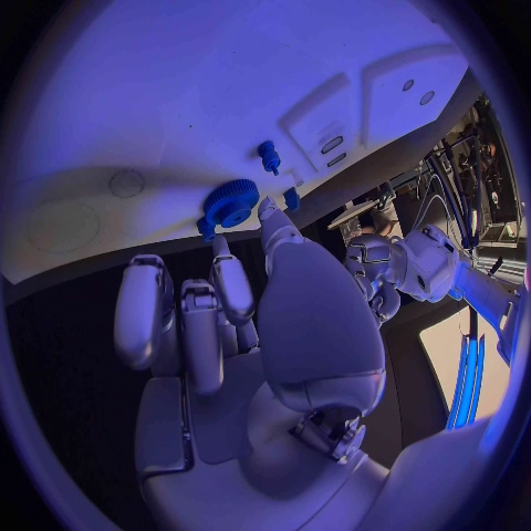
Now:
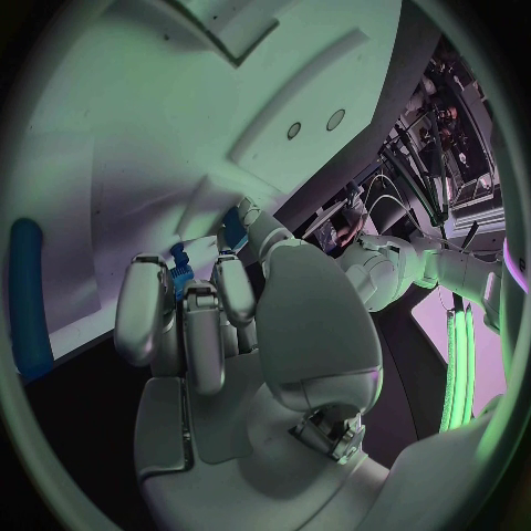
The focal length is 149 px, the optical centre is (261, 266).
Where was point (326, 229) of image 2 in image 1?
[352, 226]
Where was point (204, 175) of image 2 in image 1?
[339, 76]
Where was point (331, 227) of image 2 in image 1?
[357, 225]
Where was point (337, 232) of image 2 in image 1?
[362, 232]
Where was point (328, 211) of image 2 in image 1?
[357, 207]
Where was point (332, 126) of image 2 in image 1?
[420, 104]
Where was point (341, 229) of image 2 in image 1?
[366, 230]
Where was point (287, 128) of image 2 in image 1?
[403, 83]
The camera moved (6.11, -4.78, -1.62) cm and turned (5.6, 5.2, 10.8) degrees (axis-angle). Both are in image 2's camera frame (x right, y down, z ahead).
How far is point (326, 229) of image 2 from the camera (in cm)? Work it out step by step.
Match in image 1: (352, 226)
Lens distortion: too large to triangulate
Depth by eye ≈ 163.8 cm
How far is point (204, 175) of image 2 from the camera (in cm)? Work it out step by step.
Match in image 1: (339, 76)
Lens distortion: too large to triangulate
Depth by eye ≈ 8.4 cm
